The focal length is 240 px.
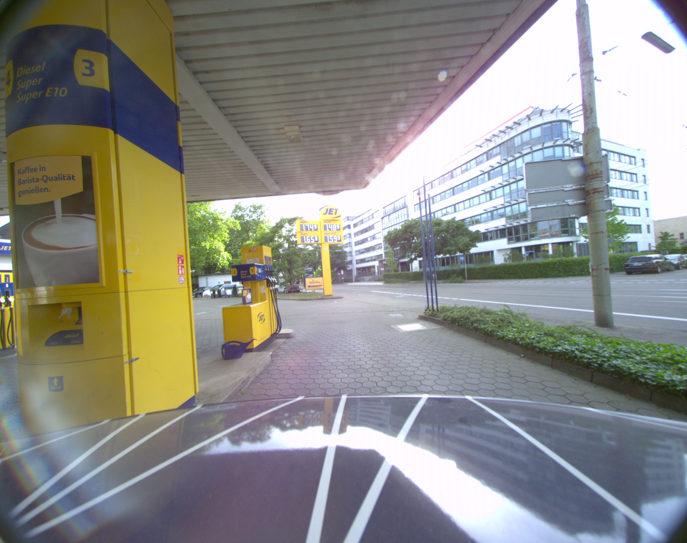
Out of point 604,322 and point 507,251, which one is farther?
point 507,251

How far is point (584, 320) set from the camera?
7.87 m

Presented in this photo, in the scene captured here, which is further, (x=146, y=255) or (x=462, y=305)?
(x=462, y=305)

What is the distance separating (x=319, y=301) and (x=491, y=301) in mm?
11463

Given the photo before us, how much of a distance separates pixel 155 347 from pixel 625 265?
1312 inches

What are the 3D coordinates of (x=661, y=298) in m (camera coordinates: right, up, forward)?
(13.28, -1.03, 10.12)

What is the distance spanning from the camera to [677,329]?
6.20 m

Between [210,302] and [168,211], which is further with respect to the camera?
[210,302]

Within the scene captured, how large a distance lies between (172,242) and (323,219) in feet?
61.4

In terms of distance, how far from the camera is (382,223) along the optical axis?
66.5 m

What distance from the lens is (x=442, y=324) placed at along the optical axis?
23.2ft

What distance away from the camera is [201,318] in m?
13.1

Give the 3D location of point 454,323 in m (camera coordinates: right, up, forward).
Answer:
(2.93, -1.31, 6.46)

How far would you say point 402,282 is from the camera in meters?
39.3

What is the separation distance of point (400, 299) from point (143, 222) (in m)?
16.7

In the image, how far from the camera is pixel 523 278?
26.1 m

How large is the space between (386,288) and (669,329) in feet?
76.2

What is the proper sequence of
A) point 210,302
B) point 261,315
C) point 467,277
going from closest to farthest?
point 261,315, point 210,302, point 467,277

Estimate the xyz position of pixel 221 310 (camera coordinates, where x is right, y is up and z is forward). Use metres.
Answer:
(-8.38, -2.46, 16.40)

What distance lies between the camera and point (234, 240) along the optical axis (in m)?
56.8

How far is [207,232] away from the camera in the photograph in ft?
116

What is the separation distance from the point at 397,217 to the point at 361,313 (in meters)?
51.5

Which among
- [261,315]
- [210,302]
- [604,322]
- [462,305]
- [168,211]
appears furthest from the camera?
[210,302]
